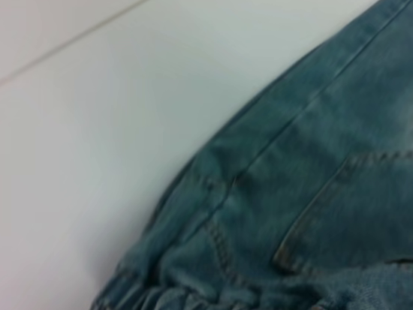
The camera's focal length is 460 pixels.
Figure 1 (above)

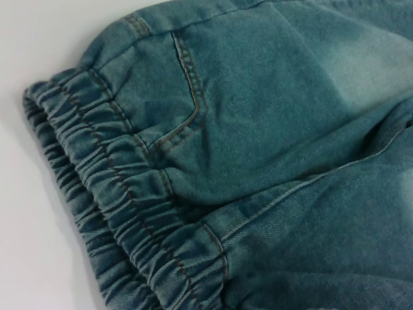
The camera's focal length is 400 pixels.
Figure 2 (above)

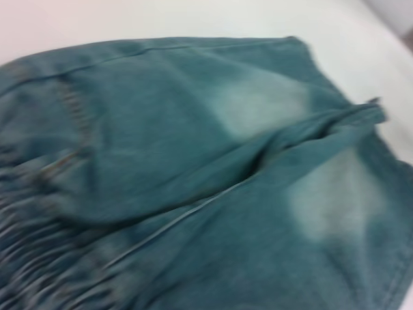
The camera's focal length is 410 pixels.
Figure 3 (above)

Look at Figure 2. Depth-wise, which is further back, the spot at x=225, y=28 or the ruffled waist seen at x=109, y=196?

The spot at x=225, y=28

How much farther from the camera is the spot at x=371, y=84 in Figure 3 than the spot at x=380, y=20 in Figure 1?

23.0 cm

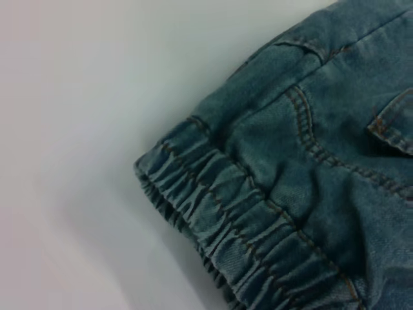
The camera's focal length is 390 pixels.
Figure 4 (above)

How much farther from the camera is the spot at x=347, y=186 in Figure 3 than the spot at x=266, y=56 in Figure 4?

21.7 cm

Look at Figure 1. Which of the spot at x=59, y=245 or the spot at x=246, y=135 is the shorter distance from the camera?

The spot at x=59, y=245

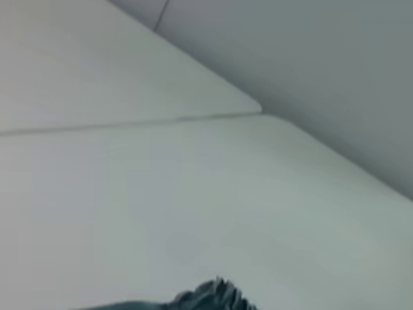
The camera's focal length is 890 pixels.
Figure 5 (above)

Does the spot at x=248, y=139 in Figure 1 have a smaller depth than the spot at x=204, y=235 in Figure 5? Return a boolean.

True

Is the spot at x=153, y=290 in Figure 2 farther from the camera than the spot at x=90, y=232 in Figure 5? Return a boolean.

False

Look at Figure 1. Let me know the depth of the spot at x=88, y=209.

30.6 cm

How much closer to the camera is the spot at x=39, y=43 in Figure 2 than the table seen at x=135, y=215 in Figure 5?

33.7 cm

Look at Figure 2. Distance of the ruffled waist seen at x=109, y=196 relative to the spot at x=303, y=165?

13.7 cm

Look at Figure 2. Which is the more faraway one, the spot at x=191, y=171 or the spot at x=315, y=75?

The spot at x=315, y=75

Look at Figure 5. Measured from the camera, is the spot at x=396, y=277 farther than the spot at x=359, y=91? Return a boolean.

False

